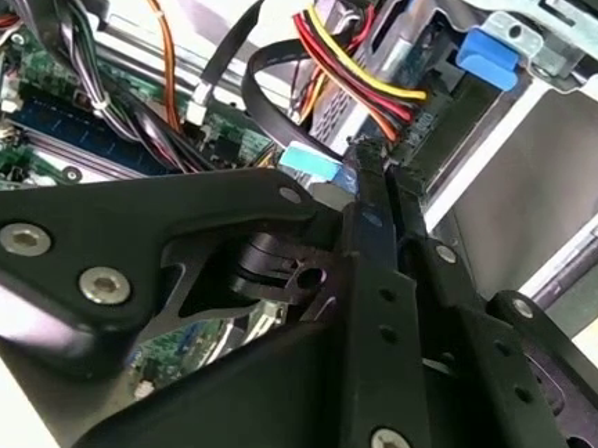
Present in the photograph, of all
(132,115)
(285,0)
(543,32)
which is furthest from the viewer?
(132,115)

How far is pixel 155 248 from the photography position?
83 millimetres

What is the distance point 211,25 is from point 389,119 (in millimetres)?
178

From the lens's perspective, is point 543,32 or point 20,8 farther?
point 20,8

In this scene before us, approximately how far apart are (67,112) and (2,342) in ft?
0.879

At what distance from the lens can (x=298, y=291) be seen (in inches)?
4.37

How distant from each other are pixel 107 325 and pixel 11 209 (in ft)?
0.075

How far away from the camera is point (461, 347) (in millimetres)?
91

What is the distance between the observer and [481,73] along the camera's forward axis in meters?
0.144

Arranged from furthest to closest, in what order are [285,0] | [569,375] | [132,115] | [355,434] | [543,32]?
[132,115] → [285,0] → [543,32] → [569,375] → [355,434]

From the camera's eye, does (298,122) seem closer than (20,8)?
No

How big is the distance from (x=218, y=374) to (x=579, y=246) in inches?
5.53

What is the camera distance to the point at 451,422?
80mm

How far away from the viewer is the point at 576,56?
0.145 meters

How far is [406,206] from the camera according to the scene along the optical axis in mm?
135

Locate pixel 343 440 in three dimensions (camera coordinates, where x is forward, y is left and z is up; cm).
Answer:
(6.2, -0.5, -2.4)

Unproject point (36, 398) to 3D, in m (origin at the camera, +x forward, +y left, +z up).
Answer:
(0.067, 0.031, -0.021)

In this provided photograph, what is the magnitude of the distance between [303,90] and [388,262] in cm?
16.5

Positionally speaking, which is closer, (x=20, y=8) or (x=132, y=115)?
(x=20, y=8)

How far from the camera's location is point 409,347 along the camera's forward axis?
8.0cm

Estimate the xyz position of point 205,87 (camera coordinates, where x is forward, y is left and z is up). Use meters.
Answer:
(0.251, 0.042, 0.062)

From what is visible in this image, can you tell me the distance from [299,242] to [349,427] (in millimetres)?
52

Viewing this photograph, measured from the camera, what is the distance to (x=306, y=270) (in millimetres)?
110
